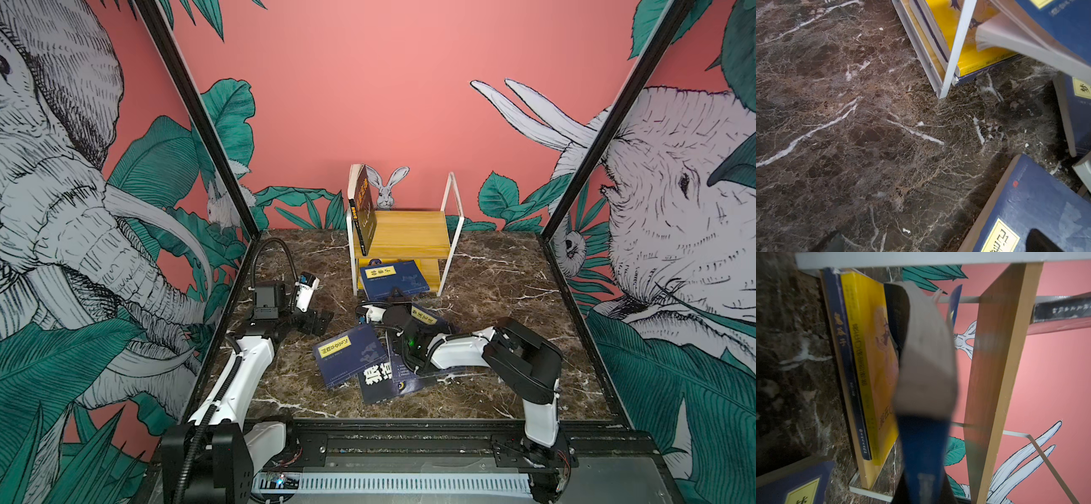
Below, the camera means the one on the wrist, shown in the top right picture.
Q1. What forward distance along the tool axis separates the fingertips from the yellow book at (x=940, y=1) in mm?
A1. Close to 224 millimeters.

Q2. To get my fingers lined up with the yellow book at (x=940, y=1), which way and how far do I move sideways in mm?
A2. Roughly 13 millimeters right for the yellow book at (x=940, y=1).

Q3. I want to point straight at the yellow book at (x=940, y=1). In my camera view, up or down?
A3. Up, as the camera sees it.

